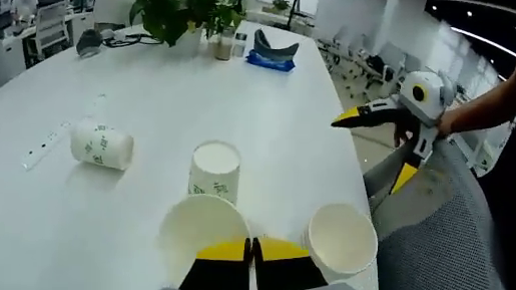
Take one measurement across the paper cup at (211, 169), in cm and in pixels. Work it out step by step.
Physical size ≈ 5.0 cm
Edge pixels: (192, 166), (238, 174)
Size in the image = sqrt((238 - 192)^2 + (174 - 166)^2) = 47 px
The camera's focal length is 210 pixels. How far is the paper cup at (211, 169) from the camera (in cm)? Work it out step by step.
Depth = focal length * physical size / size in the image = 210 * 5.0 / 47 = 22.3 cm
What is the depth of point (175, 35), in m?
0.623
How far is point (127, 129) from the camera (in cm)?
35.2
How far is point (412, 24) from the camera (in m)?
3.271
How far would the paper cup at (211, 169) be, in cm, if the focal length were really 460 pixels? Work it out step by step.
Depth = focal length * physical size / size in the image = 460 * 5.0 / 47 = 48.9 cm
